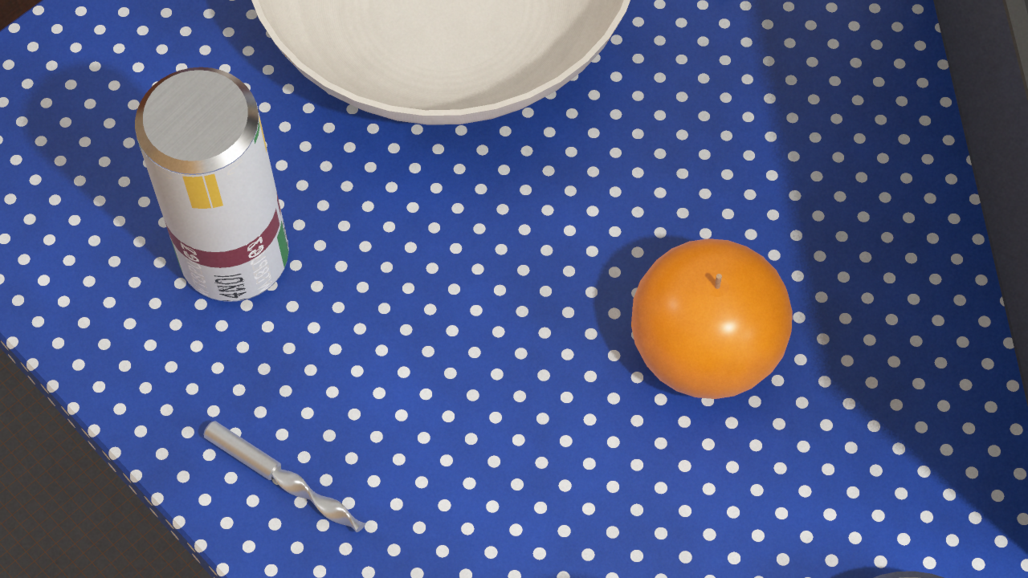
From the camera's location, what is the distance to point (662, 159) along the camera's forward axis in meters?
1.051

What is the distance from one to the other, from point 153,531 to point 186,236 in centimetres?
87.4

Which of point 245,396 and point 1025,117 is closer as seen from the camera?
point 1025,117

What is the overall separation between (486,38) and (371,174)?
9.5 centimetres

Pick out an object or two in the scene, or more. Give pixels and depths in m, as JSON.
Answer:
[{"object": "can", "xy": [214, 182], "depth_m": 0.910}]

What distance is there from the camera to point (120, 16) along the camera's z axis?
1090 millimetres

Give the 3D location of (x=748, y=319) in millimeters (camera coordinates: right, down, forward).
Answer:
(104, 13, 942)

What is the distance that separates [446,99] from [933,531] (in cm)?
31.6

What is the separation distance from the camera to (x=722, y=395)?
0.964m

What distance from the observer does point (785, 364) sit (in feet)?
3.287

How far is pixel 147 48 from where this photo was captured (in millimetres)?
1081

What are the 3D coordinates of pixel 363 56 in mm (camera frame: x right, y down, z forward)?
(-76, -117, 1071)

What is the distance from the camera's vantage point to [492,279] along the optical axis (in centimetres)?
102.3

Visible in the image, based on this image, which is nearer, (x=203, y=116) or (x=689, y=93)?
(x=203, y=116)

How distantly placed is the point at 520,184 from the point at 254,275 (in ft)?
0.465

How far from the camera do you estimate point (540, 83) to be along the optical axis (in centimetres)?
104.5

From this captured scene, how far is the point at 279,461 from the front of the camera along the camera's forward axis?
98.3 cm

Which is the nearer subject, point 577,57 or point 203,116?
point 203,116
